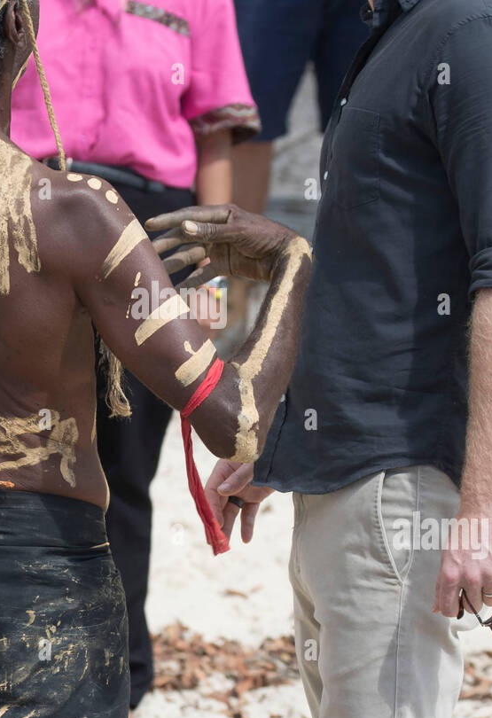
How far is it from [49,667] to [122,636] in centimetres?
29

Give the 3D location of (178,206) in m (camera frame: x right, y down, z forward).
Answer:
(-0.18, -0.41, 7.43)

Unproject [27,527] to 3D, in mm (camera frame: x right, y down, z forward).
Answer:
(-313, 243, 4010)

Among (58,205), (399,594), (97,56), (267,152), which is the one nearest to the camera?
(58,205)

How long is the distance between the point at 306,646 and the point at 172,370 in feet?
4.49

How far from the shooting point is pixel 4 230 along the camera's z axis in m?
3.87

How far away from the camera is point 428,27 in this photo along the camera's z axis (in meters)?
4.49

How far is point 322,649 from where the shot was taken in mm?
4823

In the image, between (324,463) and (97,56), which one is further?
(97,56)

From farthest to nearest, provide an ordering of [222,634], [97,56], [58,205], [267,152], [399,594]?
1. [267,152]
2. [222,634]
3. [97,56]
4. [399,594]
5. [58,205]

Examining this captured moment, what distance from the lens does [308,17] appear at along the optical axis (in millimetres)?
9886

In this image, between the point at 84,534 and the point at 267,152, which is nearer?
the point at 84,534

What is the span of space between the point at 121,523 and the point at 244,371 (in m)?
3.43

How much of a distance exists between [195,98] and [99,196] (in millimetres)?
3665

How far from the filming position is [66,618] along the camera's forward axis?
4.04 m

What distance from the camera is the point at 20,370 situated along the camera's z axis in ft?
13.0

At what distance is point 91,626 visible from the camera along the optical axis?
4.10 meters

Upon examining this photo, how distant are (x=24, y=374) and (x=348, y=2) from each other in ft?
20.2

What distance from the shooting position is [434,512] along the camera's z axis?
4580 millimetres

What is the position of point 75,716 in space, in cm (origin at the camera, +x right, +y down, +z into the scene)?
(-24, 51, 401)

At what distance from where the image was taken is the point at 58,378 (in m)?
4.03

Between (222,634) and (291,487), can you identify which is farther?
(222,634)

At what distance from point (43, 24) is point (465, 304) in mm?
3031
